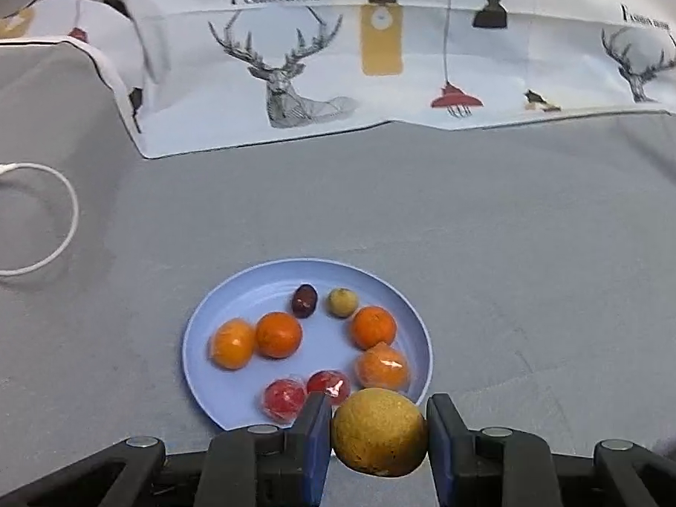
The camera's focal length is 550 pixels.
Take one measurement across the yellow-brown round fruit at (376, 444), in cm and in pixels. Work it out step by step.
Real span ≈ 2.1 cm
Opposite edges: (372, 474), (386, 390)
Apparent span = √((386 - 372)² + (474 - 390)²) = 85 px
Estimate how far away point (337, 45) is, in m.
0.750
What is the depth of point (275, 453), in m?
0.102
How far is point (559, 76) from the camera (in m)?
0.832
